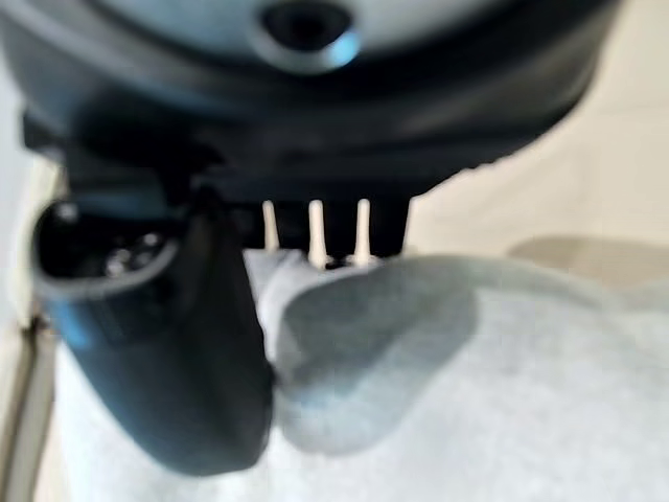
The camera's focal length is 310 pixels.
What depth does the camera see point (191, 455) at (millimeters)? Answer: roughly 88 millimeters
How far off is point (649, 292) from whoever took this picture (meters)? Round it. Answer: roughly 0.12 meters
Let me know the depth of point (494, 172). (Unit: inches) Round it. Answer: roughly 12 inches
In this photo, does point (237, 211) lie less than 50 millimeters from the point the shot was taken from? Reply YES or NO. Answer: NO
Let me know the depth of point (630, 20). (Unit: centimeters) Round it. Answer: roughly 23 centimeters
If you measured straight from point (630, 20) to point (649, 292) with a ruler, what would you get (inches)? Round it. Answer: roughly 10 inches
